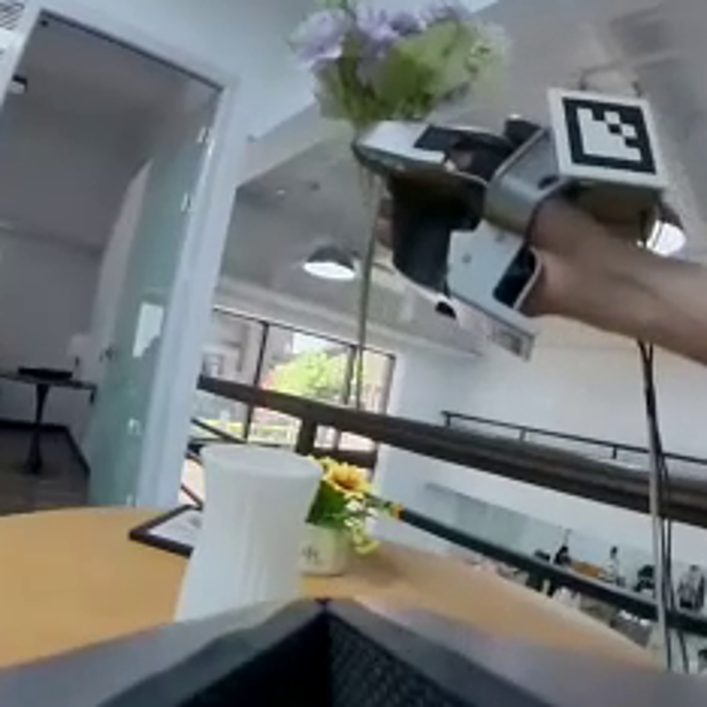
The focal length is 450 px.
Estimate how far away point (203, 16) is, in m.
1.65
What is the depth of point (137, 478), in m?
1.81
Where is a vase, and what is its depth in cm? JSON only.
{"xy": [252, 530], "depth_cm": 25.8}
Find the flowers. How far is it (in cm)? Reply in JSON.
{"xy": [391, 55], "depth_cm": 27.2}
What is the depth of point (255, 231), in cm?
464.2
